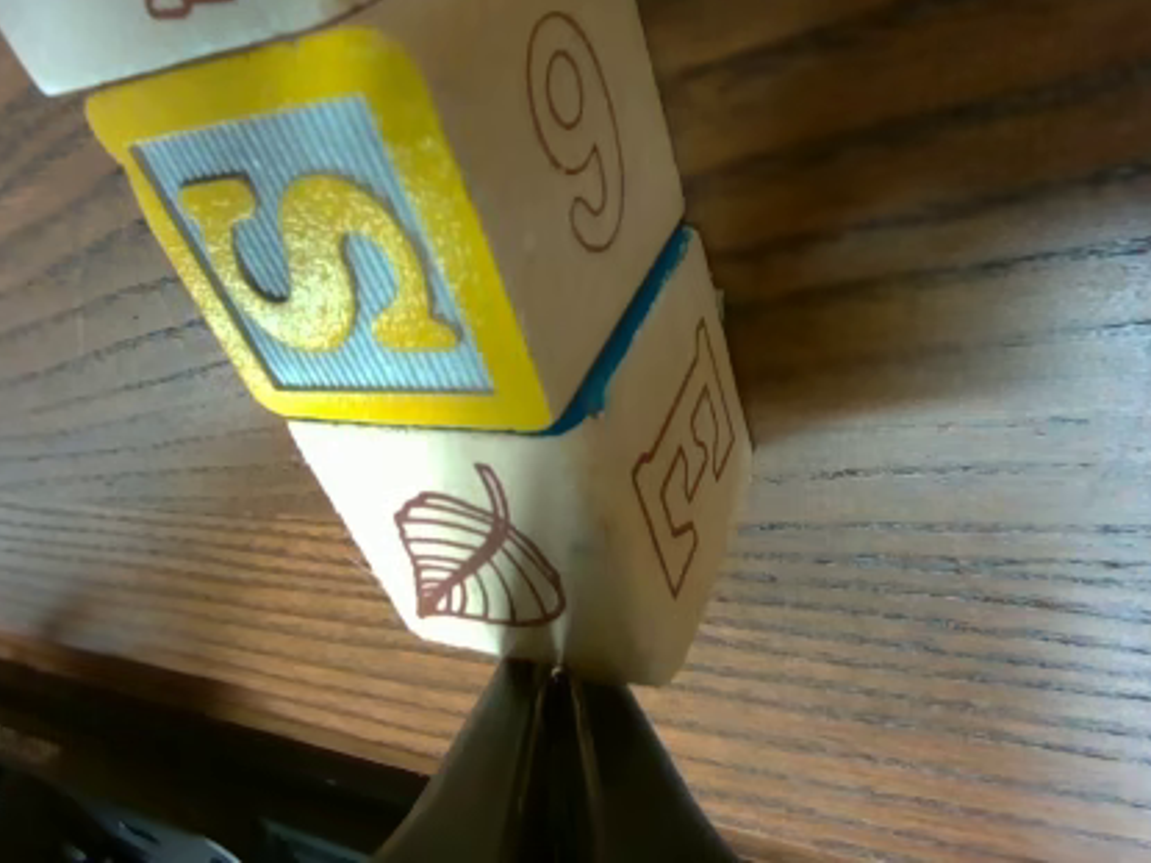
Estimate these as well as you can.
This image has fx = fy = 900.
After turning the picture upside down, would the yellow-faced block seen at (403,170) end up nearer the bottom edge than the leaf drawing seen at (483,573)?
Yes.

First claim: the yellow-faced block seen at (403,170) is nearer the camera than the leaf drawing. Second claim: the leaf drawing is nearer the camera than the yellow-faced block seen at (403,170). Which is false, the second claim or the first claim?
The second claim.

